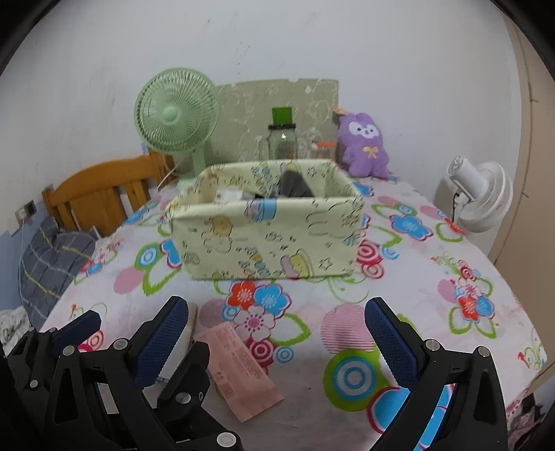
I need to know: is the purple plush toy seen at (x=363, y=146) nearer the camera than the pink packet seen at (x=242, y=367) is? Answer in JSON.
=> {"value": false}
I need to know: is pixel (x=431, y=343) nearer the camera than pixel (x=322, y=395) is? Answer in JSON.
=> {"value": true}
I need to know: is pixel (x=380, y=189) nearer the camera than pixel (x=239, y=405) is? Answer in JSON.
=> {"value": false}
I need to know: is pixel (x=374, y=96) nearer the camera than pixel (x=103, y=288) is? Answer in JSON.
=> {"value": false}
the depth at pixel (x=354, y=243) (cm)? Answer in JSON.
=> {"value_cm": 20.7}
